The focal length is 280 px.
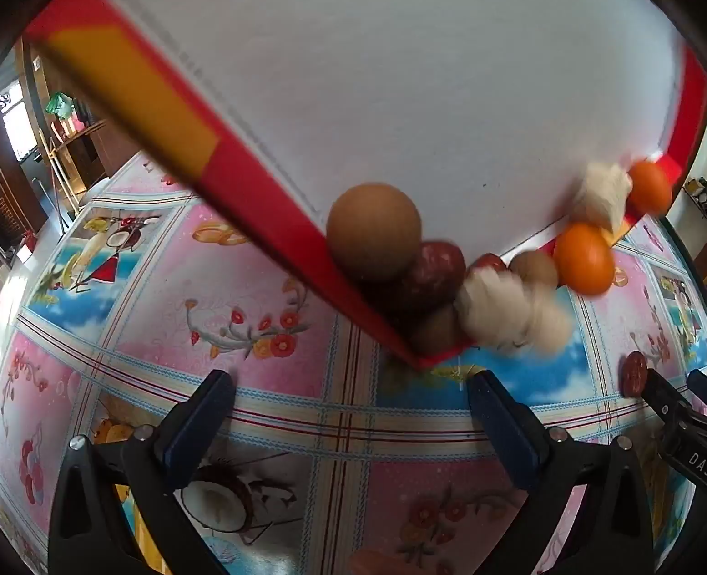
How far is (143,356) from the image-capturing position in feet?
0.369

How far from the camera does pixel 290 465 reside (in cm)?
9.0

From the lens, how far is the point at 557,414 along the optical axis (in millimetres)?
98

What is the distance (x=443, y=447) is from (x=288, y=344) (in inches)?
3.17

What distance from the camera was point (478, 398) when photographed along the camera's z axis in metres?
0.096

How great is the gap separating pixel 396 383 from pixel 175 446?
0.088 m

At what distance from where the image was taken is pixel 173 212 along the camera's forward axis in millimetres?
183

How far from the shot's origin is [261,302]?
135 mm

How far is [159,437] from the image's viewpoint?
60mm

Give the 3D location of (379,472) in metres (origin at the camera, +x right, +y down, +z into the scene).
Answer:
(0.010, 0.070, 0.089)

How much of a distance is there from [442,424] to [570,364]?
83 mm

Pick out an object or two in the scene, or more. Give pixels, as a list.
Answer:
- tilted red box (272, 209)

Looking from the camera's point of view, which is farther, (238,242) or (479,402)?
(238,242)

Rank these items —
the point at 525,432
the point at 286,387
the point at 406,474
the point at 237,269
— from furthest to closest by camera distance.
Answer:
the point at 237,269 → the point at 286,387 → the point at 406,474 → the point at 525,432

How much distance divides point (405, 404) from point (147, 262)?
17.9cm

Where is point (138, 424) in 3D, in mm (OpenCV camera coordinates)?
(-102, 64, 91)

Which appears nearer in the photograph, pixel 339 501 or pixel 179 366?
pixel 339 501

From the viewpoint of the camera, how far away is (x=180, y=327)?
0.125m
